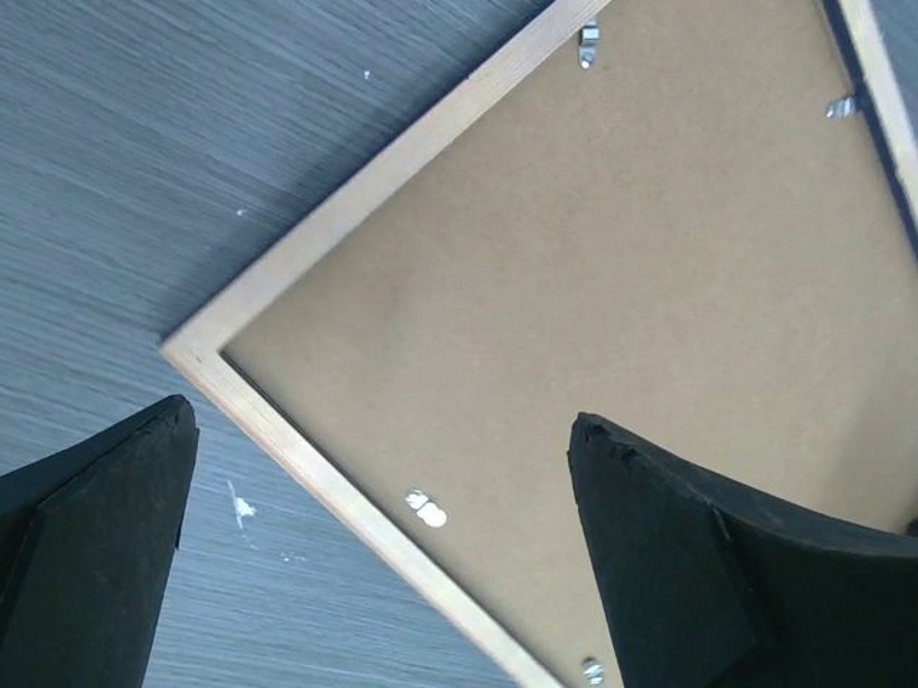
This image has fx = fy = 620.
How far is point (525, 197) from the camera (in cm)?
27.6
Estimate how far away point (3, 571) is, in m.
0.076
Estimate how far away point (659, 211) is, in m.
0.298
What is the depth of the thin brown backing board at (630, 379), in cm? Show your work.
Real span ~ 31.7 cm
Edge pixels: (432, 556), (877, 160)
Span in the image = sqrt((877 - 432)**2 + (556 - 160)**2) = 596 px
Distance from the camera = focal length * real span / span in the image = 620 * 31.7 / 596 = 33.0 cm
